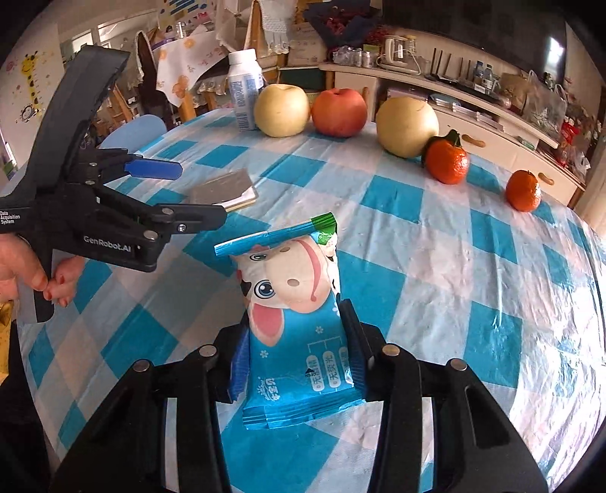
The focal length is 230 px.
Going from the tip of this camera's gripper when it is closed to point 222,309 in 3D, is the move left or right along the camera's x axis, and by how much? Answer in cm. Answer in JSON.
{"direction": "left", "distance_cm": 5.1}

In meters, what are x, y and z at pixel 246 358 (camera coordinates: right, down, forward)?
(-0.022, 0.045, 0.086)

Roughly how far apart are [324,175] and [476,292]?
0.180 m

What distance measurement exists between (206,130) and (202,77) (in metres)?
1.225

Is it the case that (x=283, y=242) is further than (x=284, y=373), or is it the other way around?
(x=283, y=242)

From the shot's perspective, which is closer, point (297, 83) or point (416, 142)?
point (416, 142)

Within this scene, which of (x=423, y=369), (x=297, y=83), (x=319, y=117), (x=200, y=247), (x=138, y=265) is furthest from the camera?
(x=297, y=83)

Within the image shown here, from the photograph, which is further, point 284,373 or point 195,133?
point 195,133

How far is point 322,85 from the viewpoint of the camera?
46.12 inches

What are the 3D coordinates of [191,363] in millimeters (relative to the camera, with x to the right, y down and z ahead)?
(-37, 40, 67)

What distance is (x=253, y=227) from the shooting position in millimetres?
188

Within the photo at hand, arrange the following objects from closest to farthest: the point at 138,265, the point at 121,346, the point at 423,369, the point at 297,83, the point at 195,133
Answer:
the point at 423,369
the point at 138,265
the point at 121,346
the point at 195,133
the point at 297,83

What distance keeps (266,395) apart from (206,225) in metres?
0.108

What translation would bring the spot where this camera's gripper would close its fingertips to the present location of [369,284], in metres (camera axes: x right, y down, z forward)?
(0.045, -0.012, 0.019)

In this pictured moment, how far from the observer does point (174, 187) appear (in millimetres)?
242

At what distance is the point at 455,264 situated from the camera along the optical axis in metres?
0.152

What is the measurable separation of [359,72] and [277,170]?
1153mm

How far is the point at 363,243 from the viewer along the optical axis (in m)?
0.171

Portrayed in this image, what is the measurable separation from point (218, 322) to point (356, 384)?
94 millimetres

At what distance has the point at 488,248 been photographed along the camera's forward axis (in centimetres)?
15.7

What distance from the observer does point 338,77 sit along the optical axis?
3.396 feet

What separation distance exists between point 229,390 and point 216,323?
7.8 centimetres

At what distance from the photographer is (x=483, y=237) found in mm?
165

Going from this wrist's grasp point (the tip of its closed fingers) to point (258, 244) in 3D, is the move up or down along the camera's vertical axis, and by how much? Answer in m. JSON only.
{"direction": "up", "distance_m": 0.038}

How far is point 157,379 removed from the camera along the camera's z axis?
6.3 cm

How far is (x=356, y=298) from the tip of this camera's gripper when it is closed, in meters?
0.038

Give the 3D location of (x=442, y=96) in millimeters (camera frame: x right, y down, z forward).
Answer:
(774, -817, 872)
